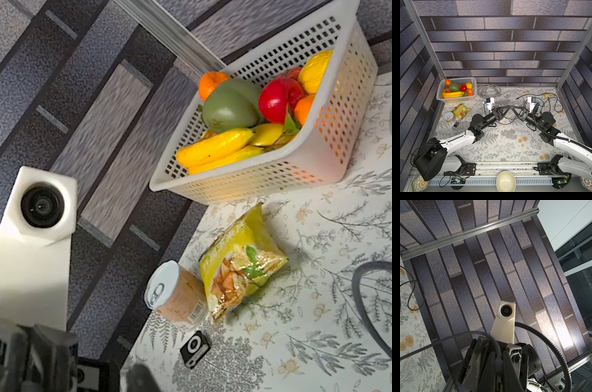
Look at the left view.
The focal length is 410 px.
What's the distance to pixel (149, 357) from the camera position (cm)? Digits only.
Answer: 67.9
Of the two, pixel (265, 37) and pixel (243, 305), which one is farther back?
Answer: pixel (265, 37)
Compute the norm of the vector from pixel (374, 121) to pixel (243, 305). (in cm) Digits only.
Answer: 28.1
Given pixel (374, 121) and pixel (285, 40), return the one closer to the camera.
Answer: pixel (374, 121)
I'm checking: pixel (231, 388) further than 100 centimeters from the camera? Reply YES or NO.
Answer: NO.
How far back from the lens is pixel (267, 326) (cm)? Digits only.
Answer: 55.7
